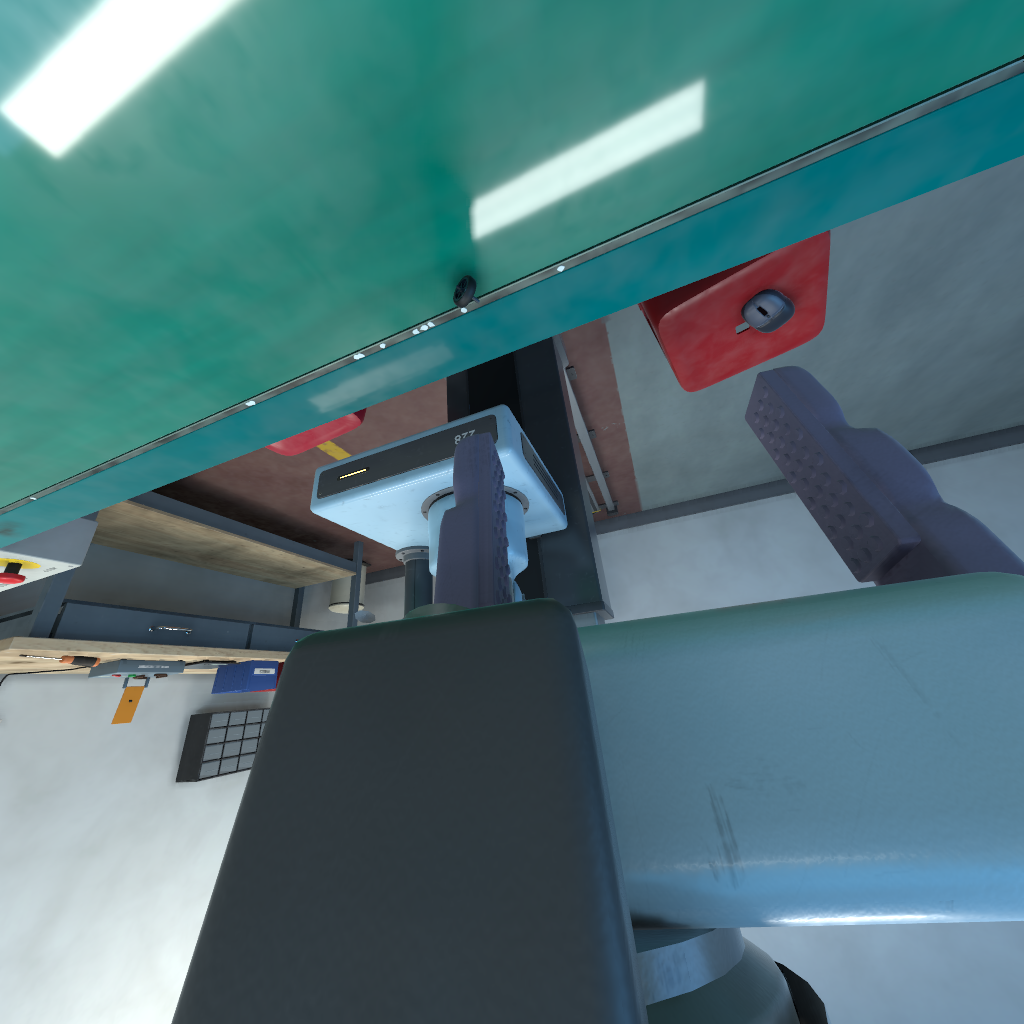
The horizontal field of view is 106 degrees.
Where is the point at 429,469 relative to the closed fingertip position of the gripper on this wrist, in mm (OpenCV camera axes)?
(-104, -37, 382)

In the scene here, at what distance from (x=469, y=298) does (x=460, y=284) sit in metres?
0.02

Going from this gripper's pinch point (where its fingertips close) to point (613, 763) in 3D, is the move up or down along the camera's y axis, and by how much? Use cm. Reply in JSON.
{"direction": "down", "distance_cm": 4.9}

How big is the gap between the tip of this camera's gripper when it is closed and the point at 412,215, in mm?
230

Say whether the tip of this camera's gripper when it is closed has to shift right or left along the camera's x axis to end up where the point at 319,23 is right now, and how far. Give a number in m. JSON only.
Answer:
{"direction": "left", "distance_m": 0.086}

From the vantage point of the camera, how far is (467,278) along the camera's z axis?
28.4 cm

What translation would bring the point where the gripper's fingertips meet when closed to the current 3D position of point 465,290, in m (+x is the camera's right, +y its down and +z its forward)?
(-0.030, -0.145, 0.165)

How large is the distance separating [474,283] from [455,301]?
0.064 feet

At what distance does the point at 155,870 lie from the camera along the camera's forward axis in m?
1.76

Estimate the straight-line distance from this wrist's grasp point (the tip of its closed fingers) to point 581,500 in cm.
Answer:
62.5

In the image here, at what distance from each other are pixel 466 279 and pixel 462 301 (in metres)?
0.02

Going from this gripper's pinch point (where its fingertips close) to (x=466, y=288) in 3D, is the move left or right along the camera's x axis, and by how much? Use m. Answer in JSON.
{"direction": "left", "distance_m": 0.030}

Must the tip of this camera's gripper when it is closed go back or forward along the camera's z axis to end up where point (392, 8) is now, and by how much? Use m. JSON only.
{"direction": "forward", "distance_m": 0.059}

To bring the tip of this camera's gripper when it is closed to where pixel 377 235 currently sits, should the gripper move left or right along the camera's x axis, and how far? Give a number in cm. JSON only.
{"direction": "left", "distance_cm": 8.8}

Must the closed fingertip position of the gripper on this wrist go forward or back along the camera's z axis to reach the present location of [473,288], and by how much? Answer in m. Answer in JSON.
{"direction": "forward", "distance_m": 0.165}

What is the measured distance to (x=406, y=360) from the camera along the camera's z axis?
14.06 inches

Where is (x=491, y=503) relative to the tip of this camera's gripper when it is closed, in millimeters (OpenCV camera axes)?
(-1, 17, -23)

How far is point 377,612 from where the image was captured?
124.47 inches

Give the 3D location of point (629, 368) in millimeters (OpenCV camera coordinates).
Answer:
(437, -533, 1419)

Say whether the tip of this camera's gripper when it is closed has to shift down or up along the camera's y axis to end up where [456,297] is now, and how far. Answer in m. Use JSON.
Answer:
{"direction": "up", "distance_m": 0.146}
